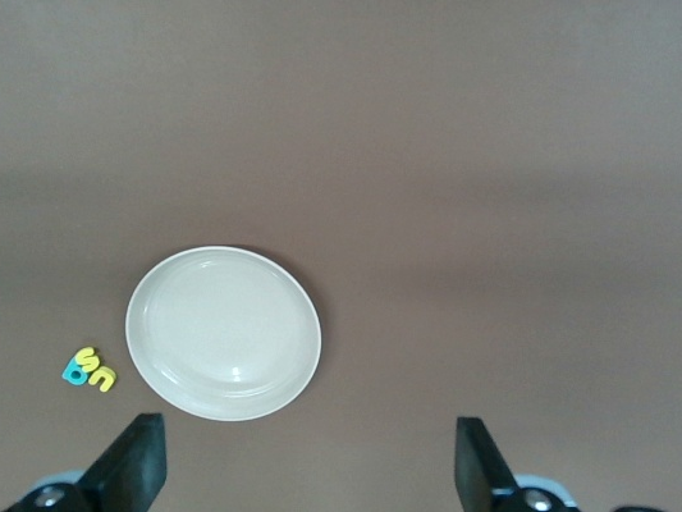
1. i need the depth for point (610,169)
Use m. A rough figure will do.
Close to 0.47 metres.
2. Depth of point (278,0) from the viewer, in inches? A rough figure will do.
Approximately 17 inches.
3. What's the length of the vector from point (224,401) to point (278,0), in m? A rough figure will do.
0.41 metres
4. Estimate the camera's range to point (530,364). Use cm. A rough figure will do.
About 54 centimetres.
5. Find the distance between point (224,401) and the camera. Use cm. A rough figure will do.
It's about 55 centimetres away.
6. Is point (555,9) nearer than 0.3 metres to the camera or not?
No
